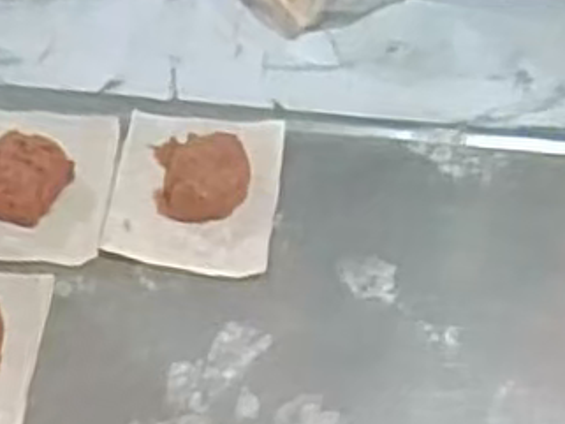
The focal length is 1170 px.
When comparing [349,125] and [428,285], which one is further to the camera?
[349,125]

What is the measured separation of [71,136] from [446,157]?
0.559ft

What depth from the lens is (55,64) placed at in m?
0.574

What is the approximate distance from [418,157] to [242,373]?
0.136 m

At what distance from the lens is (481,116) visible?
0.561 metres

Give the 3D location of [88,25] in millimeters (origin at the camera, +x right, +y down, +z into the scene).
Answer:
(-98, -95, 589)

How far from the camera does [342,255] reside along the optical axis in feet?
1.659

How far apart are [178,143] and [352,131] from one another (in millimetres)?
81

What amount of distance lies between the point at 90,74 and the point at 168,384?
17.9 centimetres

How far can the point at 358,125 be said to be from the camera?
0.552 m

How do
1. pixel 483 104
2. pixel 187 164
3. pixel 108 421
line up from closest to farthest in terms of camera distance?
pixel 108 421
pixel 187 164
pixel 483 104

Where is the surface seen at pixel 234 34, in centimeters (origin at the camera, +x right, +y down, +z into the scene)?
(-2.4, -9.0, 59.0)

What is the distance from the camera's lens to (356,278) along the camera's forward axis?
499 mm

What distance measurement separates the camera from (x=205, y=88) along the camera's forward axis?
1.873 ft

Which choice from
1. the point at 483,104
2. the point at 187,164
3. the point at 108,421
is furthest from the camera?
the point at 483,104

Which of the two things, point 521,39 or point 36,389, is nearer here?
point 36,389

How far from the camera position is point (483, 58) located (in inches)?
22.99

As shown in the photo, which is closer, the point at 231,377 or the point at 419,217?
the point at 231,377

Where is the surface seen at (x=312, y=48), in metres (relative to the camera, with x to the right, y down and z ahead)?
(0.015, -0.081, 0.585)

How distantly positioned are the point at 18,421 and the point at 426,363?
16.4 cm

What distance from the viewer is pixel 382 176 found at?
1.743 ft

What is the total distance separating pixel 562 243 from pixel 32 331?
228 mm

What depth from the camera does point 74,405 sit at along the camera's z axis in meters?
0.457
